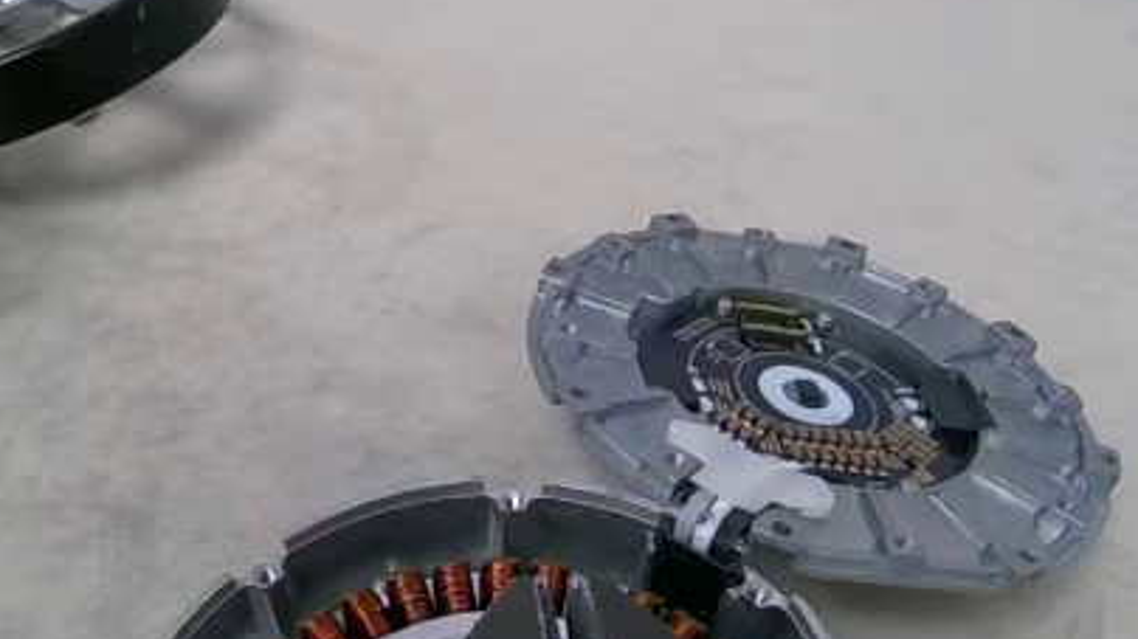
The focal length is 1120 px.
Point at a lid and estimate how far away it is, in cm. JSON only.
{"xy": [795, 395], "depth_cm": 16.9}
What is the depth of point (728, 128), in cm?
22.9
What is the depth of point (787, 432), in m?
0.160
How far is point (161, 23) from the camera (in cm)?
20.6
